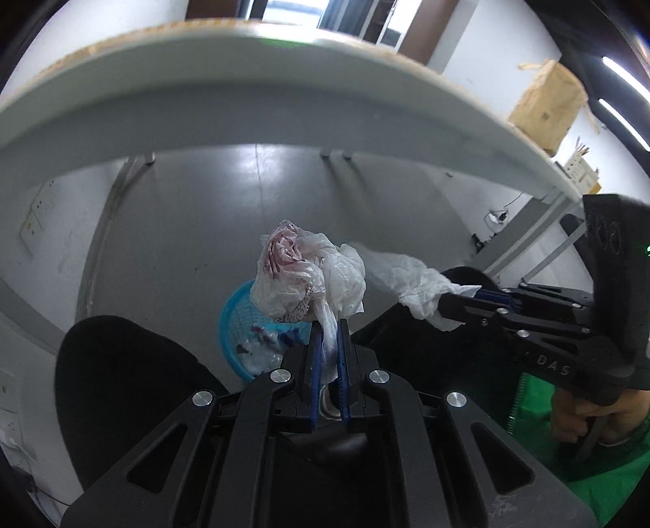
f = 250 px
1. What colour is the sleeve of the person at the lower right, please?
Green
2. distance camera the crumpled plastic bag @ [305, 280]
Round it. Reply in plain English.
It's roughly 0.11 m from the lens.
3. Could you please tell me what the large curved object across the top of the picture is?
A white table
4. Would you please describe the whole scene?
A black gripper holds a crumpled, pale plastic bag above a blue basket that already has some rubbish in it. A second gripper, held by a person's hand on the right, also grips the pale crumpled material. Around them are a white table, a grey floor and white walls, with a brown paper bag at the upper right.
5. How far away does the point @ [410, 280] sit from the point where this was shot? Round it. Reply in plain English.
I'd say 0.19 m.
